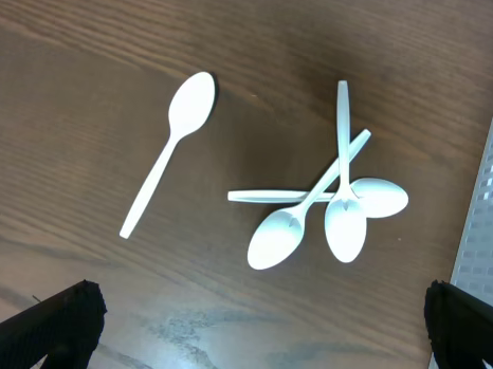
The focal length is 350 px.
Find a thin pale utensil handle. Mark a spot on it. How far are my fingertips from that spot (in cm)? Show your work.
Where the fingertips would meet: at (257, 300), depth ≈ 9.5 cm
Thin pale utensil handle: at (144, 196), depth ≈ 31.6 cm
Forward = object depth - fingertip depth = 31.6 - 9.5 = 22.1 cm
Right of the fingertips ≈ -10.6 cm
Down from the fingertips ≈ -1.8 cm
Straight-line distance = sqrt(forward^2 + right^2 + down^2) = sqrt(22.1^2 + (-10.6)^2 + (-1.8)^2) = 24.6 cm
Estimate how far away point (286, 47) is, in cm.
35.0
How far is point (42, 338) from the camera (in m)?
0.071
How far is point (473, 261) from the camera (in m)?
0.288
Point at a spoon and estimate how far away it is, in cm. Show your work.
Position in the image: (190, 106)
Edges: (132, 204), (210, 74)
Apparent size = sqrt((210 - 132)^2 + (204 - 74)^2) = 152 px
True size ≈ 14.1 cm
Distance from the camera = focal length * true size / apparent size = 350 * 14.1 / 152 = 32.5 cm
